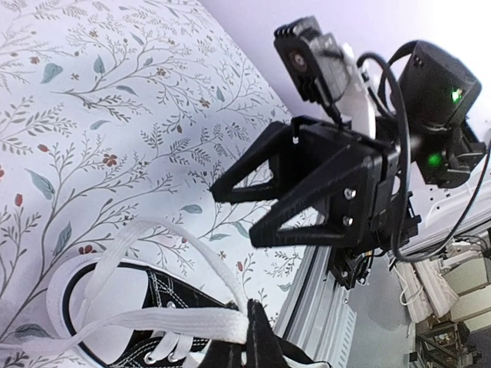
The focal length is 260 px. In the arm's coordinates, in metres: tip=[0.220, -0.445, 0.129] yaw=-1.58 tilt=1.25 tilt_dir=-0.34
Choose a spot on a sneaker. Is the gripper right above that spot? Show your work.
Sneaker: at (96, 317)
Spot straight below the gripper: (129, 323)
Error right in the picture ≈ -0.035 m
Error up in the picture ≈ -0.005 m (measured parallel to the ground, though from here the point appears above the landing spot)
Picture right, in the arm's axes = (cos(yaw), sin(yaw)) = (cos(-1.58), sin(-1.58)) = (-0.009, -1.000)
Picture up, in the arm's axes = (-sin(yaw), cos(yaw)) = (1.000, -0.009)
Move = error right × picture right + error up × picture up = -0.035 × (-0.009, -1.000) + (-0.005) × (1.000, -0.009) = (-0.005, 0.035) m
Target = tip + move = (0.220, -0.445) + (-0.005, 0.035) = (0.215, -0.410) m
Length of the move = √((-0.005)² + 0.035²) = 0.035 m
Lined up (within 0.02 m)? 0.035 ≥ 0.02, so no
